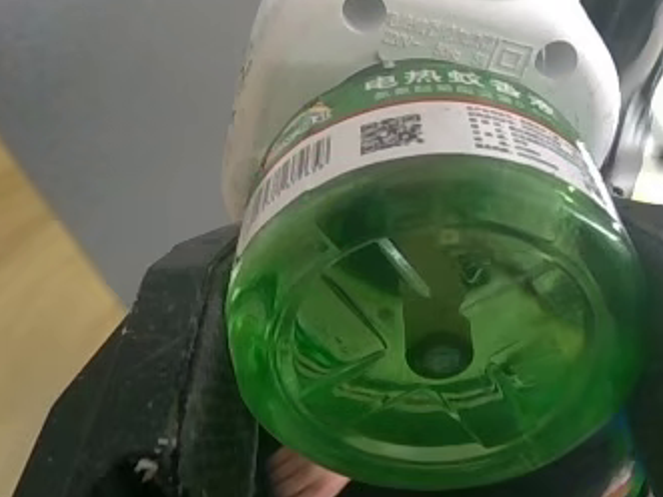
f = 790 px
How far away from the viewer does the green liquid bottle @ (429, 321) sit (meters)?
0.080 meters.
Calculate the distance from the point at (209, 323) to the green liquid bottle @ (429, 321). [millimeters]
22 millimeters.
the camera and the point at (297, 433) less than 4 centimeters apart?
No.
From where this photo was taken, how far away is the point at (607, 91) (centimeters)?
9.6 centimeters.
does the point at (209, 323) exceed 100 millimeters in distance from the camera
No.
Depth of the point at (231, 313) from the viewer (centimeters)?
7.9 centimeters.
